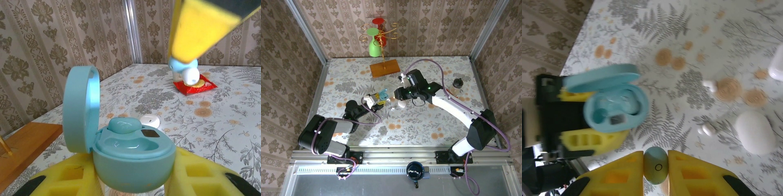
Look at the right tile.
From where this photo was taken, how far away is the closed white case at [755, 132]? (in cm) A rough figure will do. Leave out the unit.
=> 21
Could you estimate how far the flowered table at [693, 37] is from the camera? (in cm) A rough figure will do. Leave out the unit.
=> 31
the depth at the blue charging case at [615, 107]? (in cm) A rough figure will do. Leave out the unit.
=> 14
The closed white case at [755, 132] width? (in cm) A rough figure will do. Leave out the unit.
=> 4
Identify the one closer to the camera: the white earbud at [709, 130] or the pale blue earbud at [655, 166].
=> pale blue earbud
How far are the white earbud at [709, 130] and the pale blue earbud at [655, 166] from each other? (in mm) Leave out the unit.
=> 190
